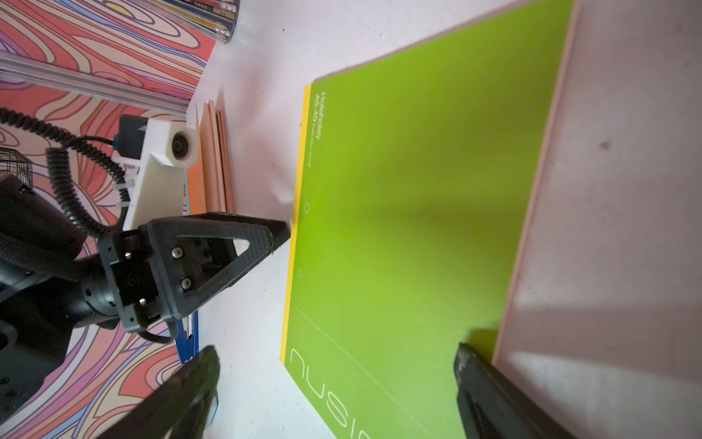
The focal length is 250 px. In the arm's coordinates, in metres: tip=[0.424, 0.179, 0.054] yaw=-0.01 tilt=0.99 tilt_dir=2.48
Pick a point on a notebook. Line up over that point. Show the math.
Notebook: pixel (418, 208)
Going straight down, the gripper lands at: (407, 333)
Error right in the image ~ 0.009 m
Error up in the image ~ 0.057 m
Image right, in the arm's axes = (cos(yaw), sin(yaw)) = (cos(-0.01), sin(-0.01)) = (1.000, -0.010)
Image up, in the arm's axes = (-sin(yaw), cos(yaw)) = (0.010, 1.000)
Move = error right * image right + error up * image up = 0.009 * (1.000, -0.010) + 0.057 * (0.010, 1.000) = (0.010, 0.057) m
Target = tip + move = (0.424, 0.179) + (0.010, 0.057) = (0.434, 0.236) m
Length of the move = sqrt(0.010**2 + 0.057**2) = 0.058 m
Lined up before moving (within 0.02 m)? 0.058 >= 0.02, so no
